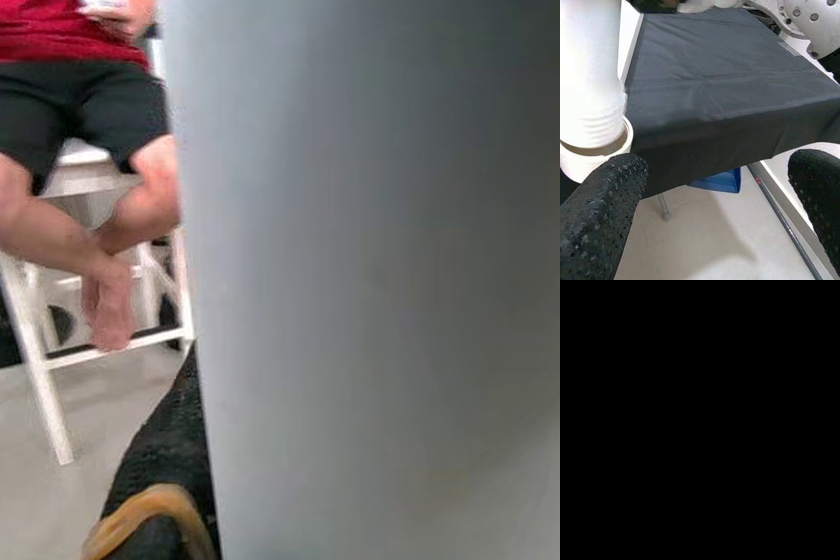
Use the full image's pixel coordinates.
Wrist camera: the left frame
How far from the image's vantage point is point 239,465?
61 millimetres

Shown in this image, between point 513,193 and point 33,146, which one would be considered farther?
point 33,146

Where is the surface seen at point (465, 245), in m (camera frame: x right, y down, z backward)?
(0.016, -0.003, -0.043)

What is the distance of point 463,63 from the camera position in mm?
38

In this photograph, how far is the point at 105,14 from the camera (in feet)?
3.027

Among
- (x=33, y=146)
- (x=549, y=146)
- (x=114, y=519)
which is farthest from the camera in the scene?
(x=33, y=146)

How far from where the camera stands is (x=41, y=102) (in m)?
0.908

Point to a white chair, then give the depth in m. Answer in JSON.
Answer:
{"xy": [68, 174], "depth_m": 0.914}

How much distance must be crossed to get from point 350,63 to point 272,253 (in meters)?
0.018

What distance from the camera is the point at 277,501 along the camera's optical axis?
0.198 feet

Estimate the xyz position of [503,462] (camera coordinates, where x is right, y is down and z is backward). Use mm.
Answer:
(24, 19, -53)

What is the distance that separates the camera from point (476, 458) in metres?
0.052

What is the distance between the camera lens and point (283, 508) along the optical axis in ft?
0.198

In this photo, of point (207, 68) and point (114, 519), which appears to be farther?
point (114, 519)

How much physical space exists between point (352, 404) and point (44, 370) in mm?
1034

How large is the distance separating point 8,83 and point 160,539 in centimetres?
101.4

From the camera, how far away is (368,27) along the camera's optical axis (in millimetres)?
38
